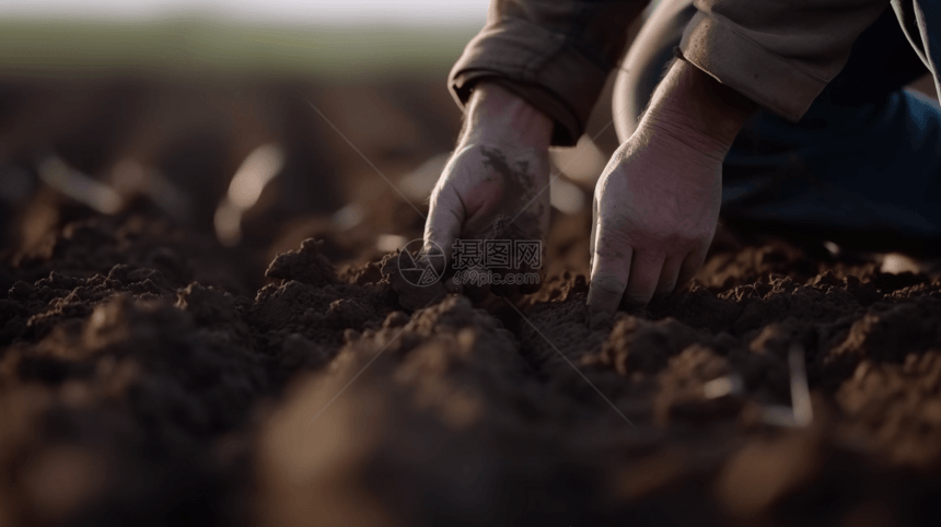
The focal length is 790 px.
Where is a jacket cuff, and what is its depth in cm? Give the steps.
Pixel: (532, 73)
Edge pixels: (467, 45), (594, 101)
Size in the image = sqrt((594 - 467)**2 + (101 - 45)**2) = 139 px
Physical size ~ 11.5 cm
Distance = focal length * physical size / size in the image = 790 * 11.5 / 139 = 65.4 cm
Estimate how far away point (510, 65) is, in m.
0.637
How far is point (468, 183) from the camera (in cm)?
59.4
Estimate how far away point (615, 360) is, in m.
0.405
